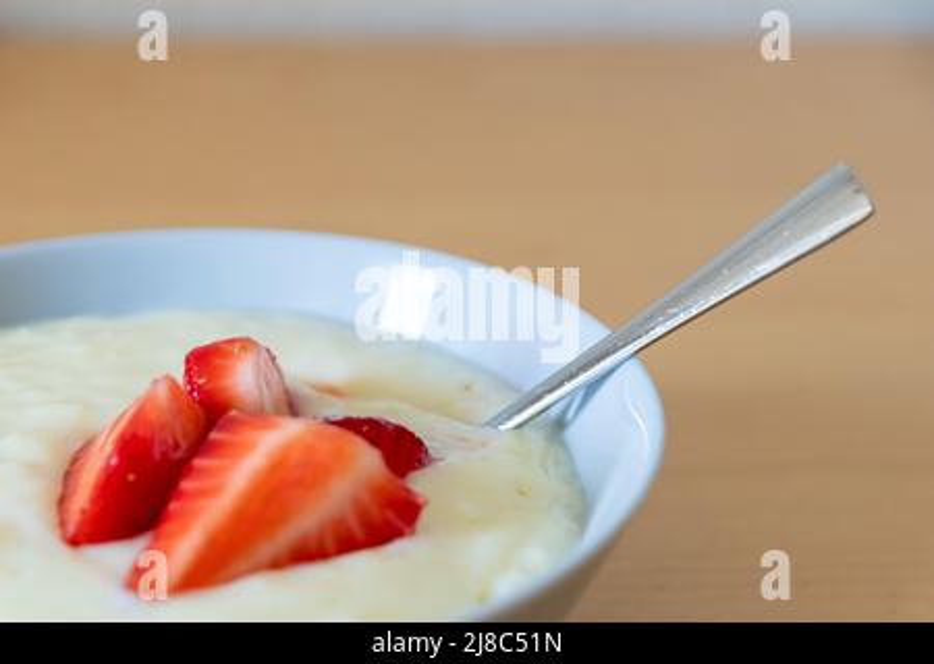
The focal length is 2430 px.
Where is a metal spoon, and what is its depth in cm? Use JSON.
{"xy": [710, 285], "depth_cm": 41.2}
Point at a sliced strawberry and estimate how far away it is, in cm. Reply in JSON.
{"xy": [277, 501], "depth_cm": 36.2}
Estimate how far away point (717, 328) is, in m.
0.516
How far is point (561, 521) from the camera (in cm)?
38.5
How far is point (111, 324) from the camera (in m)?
0.457
